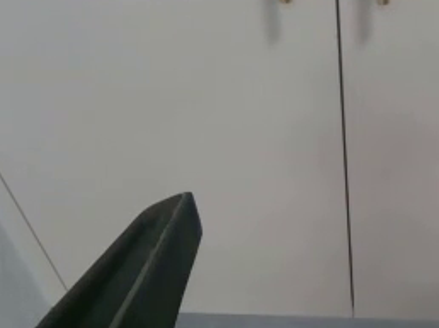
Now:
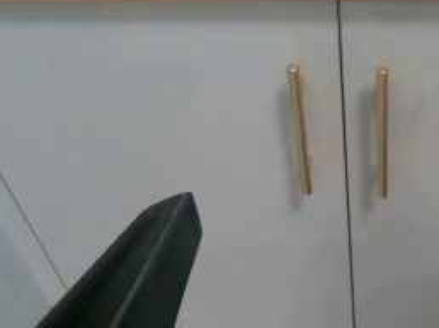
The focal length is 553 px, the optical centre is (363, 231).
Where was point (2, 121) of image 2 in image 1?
out of view
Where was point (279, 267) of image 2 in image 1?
[256, 130]
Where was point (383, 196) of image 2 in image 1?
[384, 4]
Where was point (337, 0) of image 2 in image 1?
out of view
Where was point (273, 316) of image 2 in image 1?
[249, 205]
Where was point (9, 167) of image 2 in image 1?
out of view
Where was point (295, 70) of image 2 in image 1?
out of view
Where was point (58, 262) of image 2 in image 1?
out of view
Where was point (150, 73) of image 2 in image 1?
out of view
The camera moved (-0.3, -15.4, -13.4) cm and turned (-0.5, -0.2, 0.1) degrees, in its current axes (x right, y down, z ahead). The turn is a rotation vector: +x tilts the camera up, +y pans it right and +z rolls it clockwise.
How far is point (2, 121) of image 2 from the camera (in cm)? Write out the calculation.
Match in image 1: out of view, so can't triangulate
Depth ≈ 56.5 cm
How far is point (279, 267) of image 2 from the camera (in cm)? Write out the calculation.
Match in image 1: (256, 130)
Lens distortion: small
Without the rotation = (256, 130) rotated by (0.5, 0.2, -0.1) degrees = (258, 125)
Parallax in y = 125 − 267 = -142 px
Pixels from centre = 125 − 231 = -106 px
Depth = (focal length × move down − pixels from centre × move ahead) / parallax = (553 × (-15.4) − (-106) × (-13.4)) / (-142) = (-8516.2 − 1420.4) / (-142) = -9936.6 / (-142) = 70.0 cm
